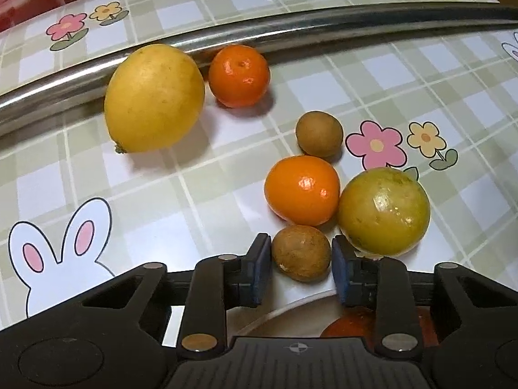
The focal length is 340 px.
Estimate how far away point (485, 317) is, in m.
0.06
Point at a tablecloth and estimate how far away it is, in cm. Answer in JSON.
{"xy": [465, 109], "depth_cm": 23.3}
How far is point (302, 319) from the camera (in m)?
0.12
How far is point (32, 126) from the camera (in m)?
0.17
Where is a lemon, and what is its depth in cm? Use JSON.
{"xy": [154, 97], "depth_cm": 14.7}
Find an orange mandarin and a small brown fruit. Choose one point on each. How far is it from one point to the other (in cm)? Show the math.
Orange mandarin: at (302, 190), depth ≈ 15.2 cm
Small brown fruit: at (302, 253), depth ≈ 14.1 cm
Gap in the image plane ≈ 2.6 cm
Depth gap = 15.2 − 14.1 = 1.1 cm
Total distance = √(gap in the image plane² + depth gap²) = √(2.6² + 1.1²) = 2.8 cm
